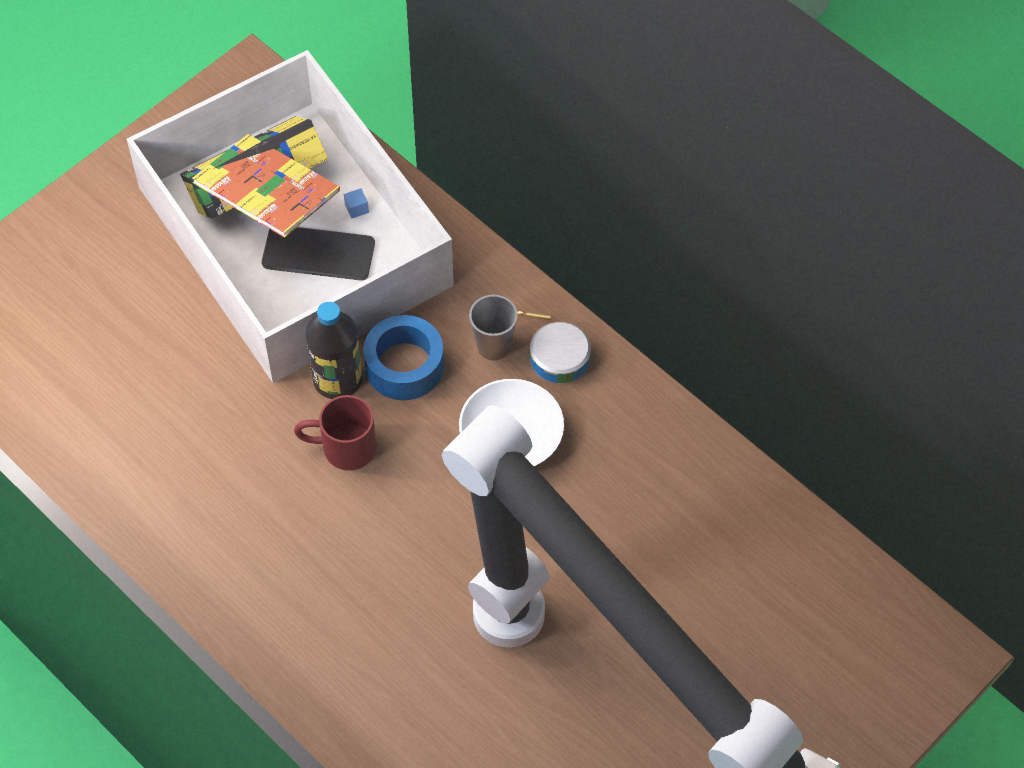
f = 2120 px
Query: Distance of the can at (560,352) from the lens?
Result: about 2.96 m
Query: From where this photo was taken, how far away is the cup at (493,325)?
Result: about 3.00 m
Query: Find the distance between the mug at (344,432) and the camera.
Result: about 2.94 m
